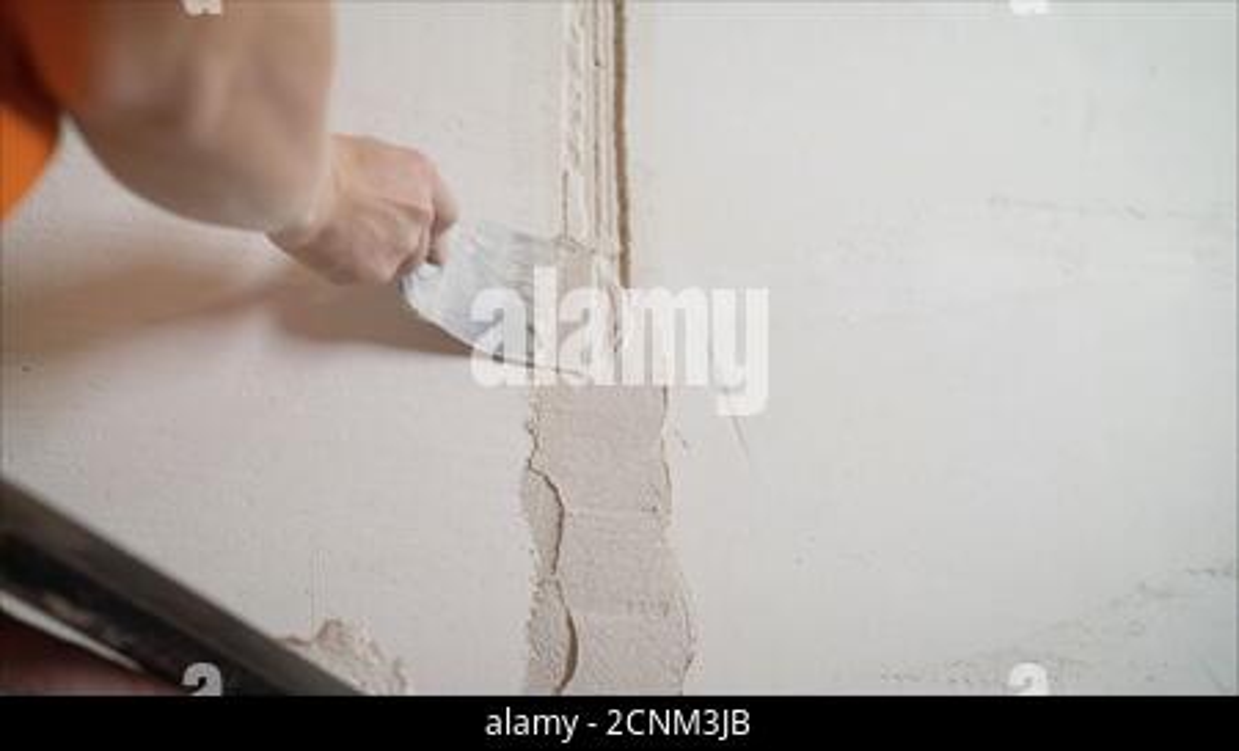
| true width of the metal trowel located at (474, 276) | 3.3 inches |
| the metal trowel located at (474, 276) distance to camera | 24.8 inches |
